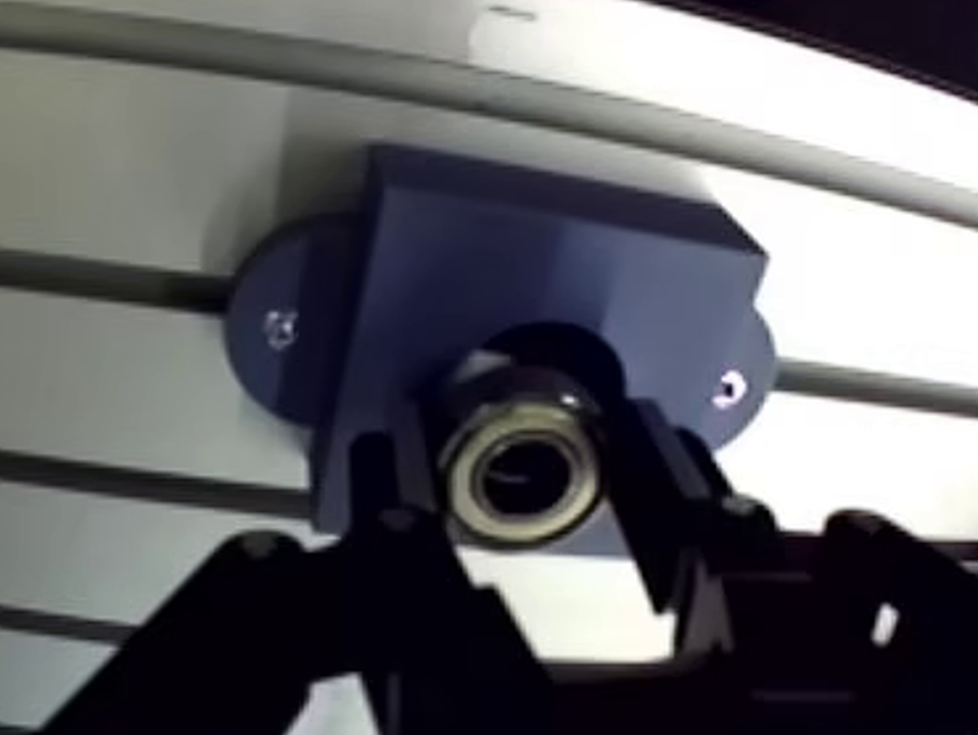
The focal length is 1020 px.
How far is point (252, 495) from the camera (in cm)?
23.5
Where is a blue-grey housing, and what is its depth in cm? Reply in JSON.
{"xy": [553, 268], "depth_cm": 17.7}
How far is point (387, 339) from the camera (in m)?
0.18
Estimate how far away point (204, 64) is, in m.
0.18
